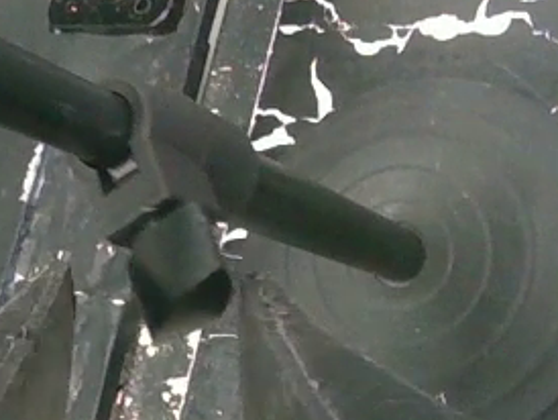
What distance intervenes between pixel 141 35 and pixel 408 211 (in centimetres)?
14.5

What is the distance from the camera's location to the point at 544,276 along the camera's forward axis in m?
0.243

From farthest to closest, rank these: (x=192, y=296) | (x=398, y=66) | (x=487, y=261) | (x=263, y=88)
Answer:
(x=263, y=88) > (x=398, y=66) > (x=487, y=261) > (x=192, y=296)

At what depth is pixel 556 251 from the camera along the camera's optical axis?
243 mm

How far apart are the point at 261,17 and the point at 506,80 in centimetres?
9.9

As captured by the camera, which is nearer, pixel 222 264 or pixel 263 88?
pixel 222 264

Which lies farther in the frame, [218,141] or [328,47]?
[328,47]

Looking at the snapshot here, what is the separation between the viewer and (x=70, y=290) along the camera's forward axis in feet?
0.488

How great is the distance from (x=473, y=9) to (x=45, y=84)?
18.8 cm

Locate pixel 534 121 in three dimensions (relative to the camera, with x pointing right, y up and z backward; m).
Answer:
(0.076, 0.027, -0.253)

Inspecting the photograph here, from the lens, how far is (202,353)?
0.284 meters

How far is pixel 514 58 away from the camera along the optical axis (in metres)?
0.265

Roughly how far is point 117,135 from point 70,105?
0.44 inches

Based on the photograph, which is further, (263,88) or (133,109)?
(263,88)

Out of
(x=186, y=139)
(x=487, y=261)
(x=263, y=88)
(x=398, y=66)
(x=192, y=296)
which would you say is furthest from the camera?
(x=263, y=88)

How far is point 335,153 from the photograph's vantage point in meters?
0.278

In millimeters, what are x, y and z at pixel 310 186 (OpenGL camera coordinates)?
(7, 6, -188)

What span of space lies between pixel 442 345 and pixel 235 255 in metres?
0.079

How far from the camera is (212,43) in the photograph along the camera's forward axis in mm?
326

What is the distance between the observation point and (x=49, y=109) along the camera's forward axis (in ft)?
0.410

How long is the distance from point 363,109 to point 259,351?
0.176 meters

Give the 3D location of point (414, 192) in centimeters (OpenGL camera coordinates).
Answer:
(4.2, 0.6, -26.4)

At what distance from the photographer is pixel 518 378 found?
0.785ft
